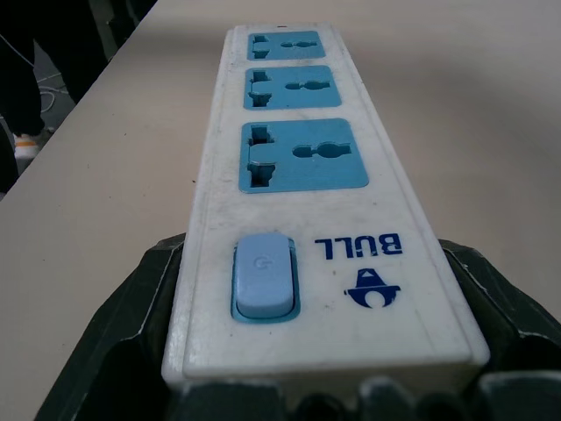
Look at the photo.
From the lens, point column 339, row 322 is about 61 mm away.
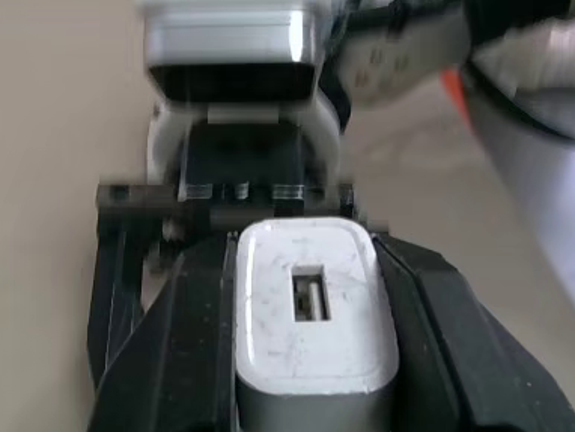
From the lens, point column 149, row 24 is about 137 mm away.
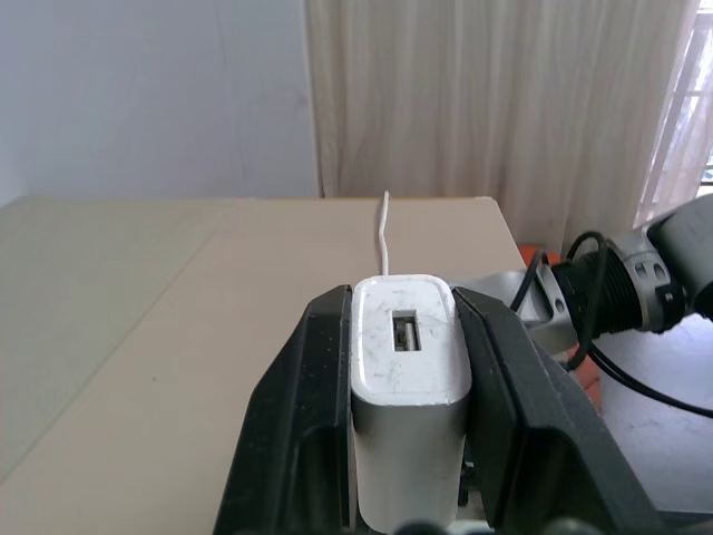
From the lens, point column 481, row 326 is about 79 mm away.
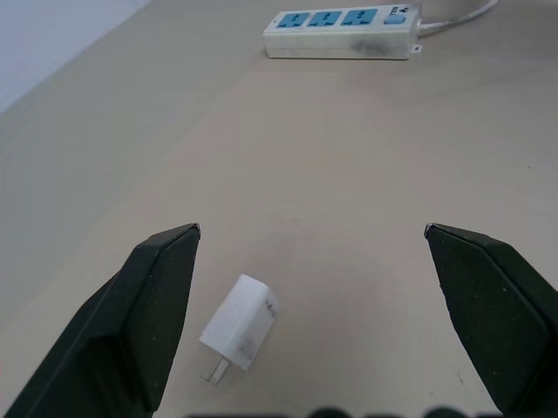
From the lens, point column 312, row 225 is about 247 mm away.
